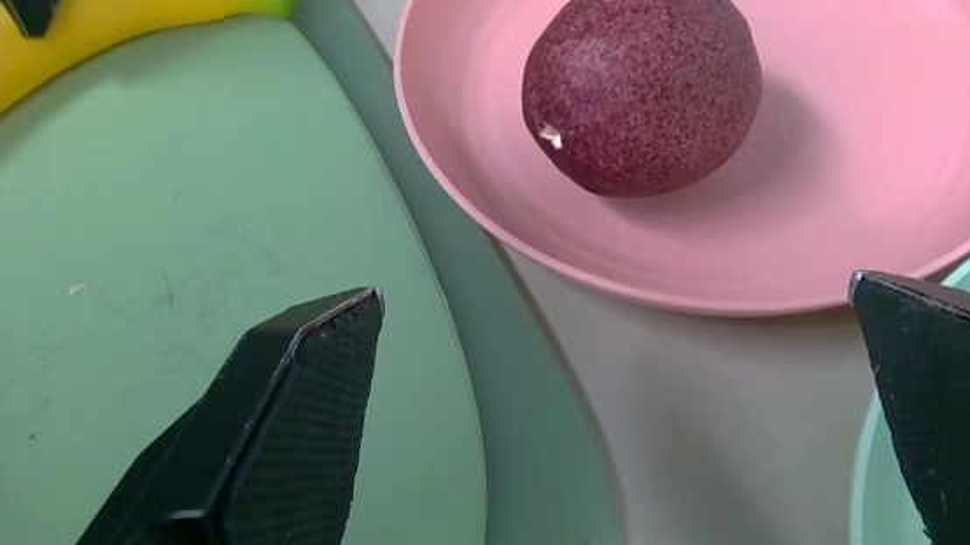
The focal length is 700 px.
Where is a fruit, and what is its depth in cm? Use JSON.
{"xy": [643, 74], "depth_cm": 16.6}
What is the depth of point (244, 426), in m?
0.063
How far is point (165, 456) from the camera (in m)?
0.061
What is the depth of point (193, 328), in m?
0.190
